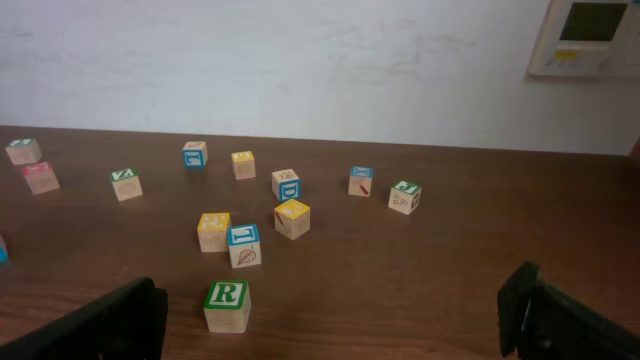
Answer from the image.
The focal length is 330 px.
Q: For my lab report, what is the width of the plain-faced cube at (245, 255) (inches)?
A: About 1.2 inches.
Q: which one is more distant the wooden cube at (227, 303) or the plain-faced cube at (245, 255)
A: My answer is the plain-faced cube.
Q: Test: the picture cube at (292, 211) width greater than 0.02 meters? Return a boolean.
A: true
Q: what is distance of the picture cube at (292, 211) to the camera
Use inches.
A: 14.4 inches from the camera.
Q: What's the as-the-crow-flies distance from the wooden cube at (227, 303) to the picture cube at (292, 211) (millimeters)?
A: Approximately 133 millimeters.
